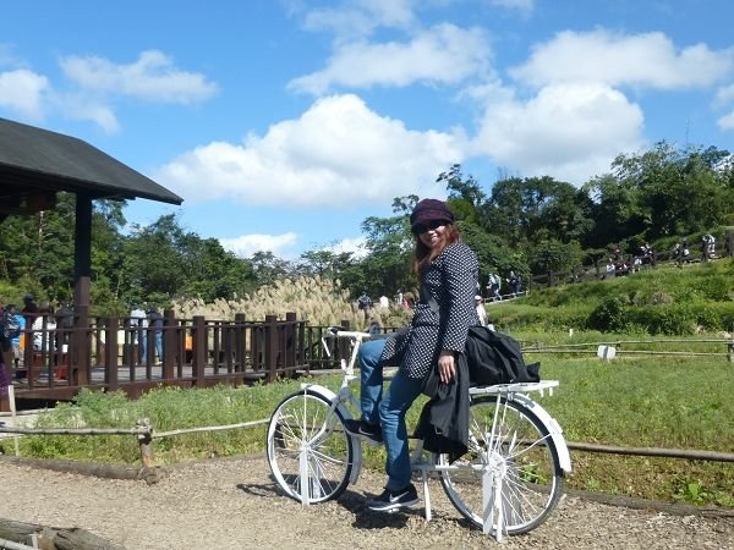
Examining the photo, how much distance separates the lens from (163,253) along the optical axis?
123ft

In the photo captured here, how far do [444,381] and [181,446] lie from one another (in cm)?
375

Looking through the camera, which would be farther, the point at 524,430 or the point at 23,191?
the point at 23,191

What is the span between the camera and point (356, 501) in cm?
494

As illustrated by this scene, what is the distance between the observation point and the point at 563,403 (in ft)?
27.0

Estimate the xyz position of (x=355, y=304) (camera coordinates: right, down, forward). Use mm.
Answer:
(-264, 681, 18953)

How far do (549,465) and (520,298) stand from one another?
3853 centimetres

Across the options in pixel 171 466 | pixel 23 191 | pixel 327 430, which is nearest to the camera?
pixel 327 430

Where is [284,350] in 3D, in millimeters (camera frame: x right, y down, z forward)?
(-1342, 1223, 13555)

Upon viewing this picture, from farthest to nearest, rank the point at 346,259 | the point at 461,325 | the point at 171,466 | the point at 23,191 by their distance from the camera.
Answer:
1. the point at 346,259
2. the point at 23,191
3. the point at 171,466
4. the point at 461,325

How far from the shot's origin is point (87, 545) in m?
3.75

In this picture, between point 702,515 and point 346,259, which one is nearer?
point 702,515

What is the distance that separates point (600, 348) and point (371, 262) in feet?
76.1

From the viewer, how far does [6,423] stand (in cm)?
812

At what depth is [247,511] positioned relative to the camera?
4.84 metres

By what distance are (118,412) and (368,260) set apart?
32.4 meters

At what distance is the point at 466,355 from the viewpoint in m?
4.01

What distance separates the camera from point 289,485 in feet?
16.9

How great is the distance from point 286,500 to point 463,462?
1.24 metres

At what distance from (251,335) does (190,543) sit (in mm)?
8724

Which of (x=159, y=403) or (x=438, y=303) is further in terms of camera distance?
(x=159, y=403)

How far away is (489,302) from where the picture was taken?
4259 cm

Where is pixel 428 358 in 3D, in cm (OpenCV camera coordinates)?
(30, 41, 406)
